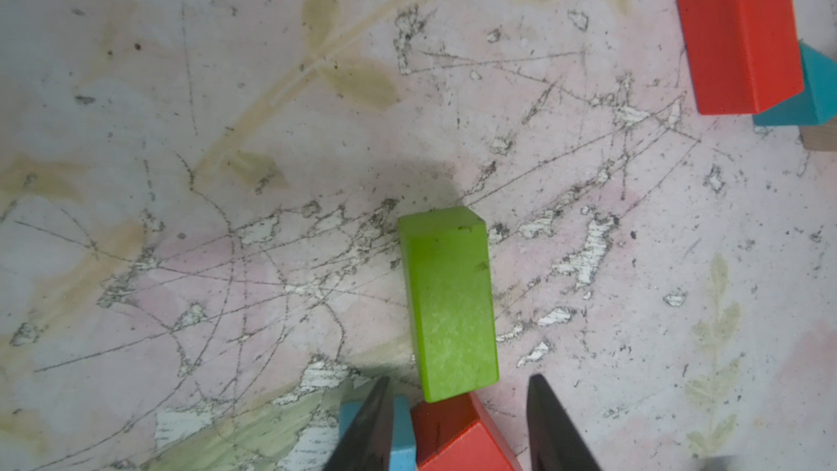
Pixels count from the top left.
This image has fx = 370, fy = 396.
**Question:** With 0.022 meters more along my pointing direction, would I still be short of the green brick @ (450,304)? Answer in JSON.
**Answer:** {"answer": true}

